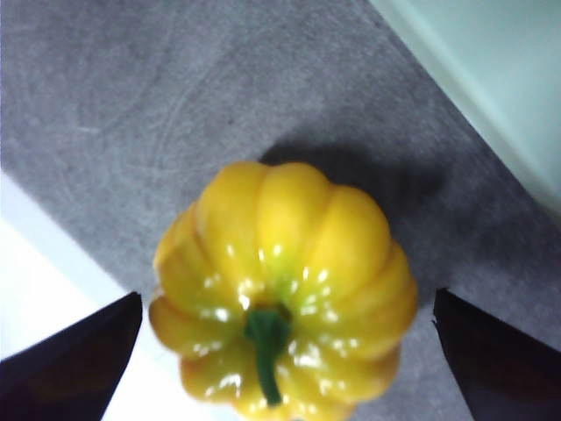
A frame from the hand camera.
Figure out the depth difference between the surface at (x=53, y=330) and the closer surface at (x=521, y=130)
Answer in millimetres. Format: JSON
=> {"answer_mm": 104}
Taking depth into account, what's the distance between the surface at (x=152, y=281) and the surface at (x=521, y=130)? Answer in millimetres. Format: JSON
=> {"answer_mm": 146}
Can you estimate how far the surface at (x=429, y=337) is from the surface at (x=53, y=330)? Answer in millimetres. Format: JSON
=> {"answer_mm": 169}
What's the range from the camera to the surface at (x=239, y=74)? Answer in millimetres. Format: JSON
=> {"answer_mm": 140}
